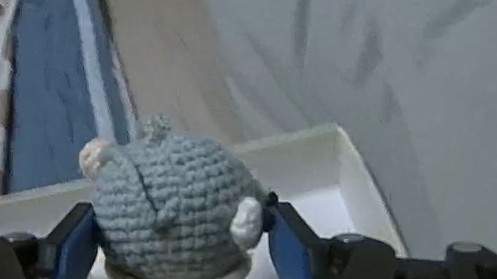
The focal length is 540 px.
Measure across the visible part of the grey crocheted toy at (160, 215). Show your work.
Actual size ≈ 4.2 cm
Opposite edges: (108, 273), (223, 147)
Size in the image = sqrt((223 - 108)^2 + (273 - 147)^2) = 171 px
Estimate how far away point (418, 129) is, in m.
0.23
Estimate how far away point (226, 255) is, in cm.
12.3
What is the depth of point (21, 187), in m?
0.35
